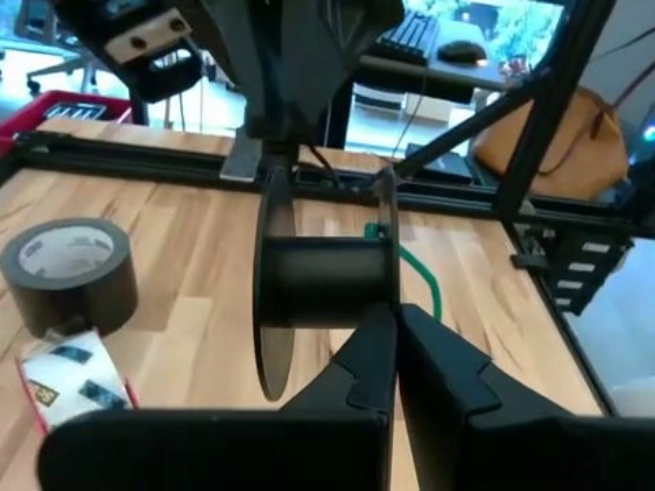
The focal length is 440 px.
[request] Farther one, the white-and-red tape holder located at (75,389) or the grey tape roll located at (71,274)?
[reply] grey tape roll
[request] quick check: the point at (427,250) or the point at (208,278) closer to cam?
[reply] point at (208,278)
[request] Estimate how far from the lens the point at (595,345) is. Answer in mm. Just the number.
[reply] 1588
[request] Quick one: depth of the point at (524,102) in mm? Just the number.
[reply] 599
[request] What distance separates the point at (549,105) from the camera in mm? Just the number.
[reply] 594
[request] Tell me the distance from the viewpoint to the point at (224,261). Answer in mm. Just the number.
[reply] 551
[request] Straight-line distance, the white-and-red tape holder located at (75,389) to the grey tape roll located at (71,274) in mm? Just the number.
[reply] 146
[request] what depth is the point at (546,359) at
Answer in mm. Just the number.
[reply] 487
